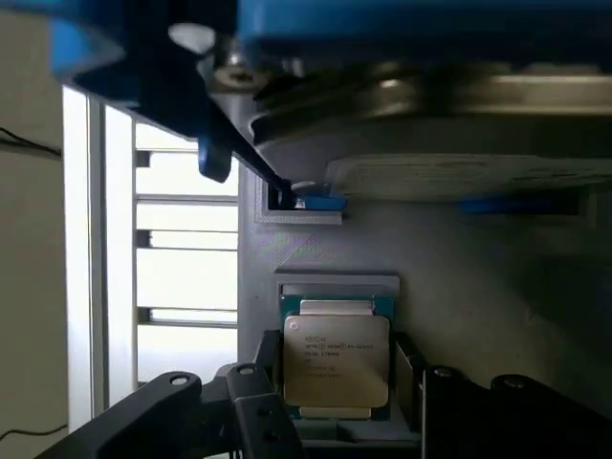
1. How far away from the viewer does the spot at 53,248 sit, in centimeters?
75 cm
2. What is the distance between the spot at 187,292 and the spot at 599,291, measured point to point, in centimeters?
19 cm
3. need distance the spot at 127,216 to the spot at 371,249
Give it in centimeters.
12 cm
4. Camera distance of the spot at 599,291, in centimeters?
17 cm
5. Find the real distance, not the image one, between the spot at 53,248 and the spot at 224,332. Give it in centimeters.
73 cm
